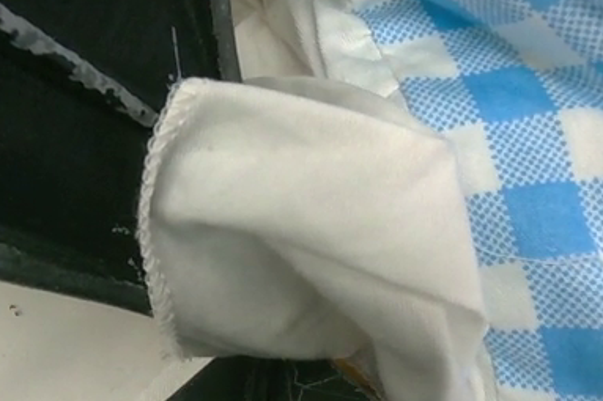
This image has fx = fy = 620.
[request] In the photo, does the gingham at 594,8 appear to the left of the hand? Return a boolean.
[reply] False
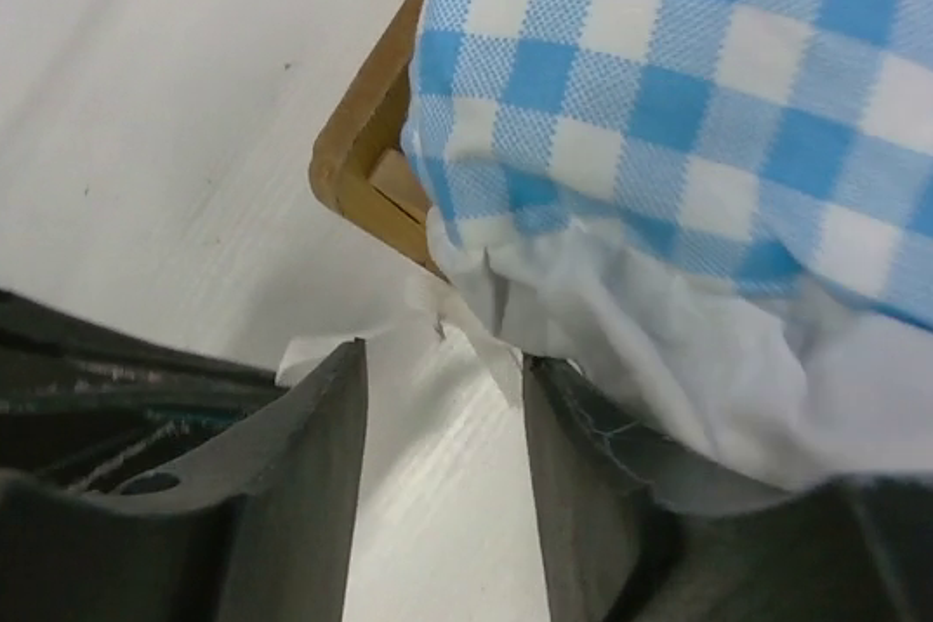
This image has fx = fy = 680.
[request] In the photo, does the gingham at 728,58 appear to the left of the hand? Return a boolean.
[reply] False
